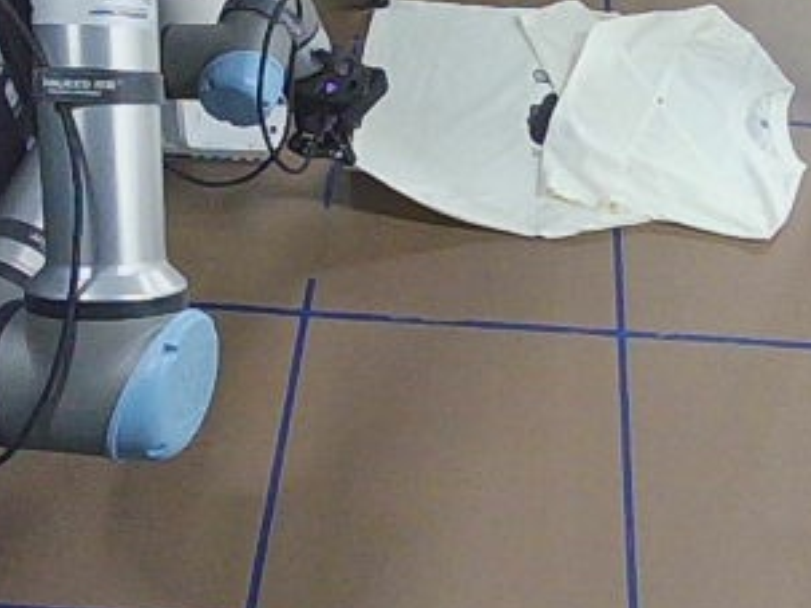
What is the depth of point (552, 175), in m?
1.370
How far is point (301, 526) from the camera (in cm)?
108.5
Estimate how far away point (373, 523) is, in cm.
108.4
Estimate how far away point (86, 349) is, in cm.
69.4
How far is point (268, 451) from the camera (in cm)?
113.4
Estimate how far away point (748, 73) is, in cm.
150.2
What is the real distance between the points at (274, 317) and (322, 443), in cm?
19.5
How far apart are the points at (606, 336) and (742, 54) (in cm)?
60.6
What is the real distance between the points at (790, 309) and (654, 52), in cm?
51.0
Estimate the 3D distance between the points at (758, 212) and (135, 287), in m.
0.922
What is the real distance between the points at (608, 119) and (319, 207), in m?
0.447
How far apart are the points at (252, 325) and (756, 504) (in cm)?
63.5
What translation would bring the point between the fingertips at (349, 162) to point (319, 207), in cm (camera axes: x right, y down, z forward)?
-4.7, 4.8, 7.6
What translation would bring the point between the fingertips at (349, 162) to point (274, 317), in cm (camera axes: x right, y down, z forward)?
-9.2, 20.2, -3.1
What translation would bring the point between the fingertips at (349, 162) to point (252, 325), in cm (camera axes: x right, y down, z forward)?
-11.7, 21.2, -4.0
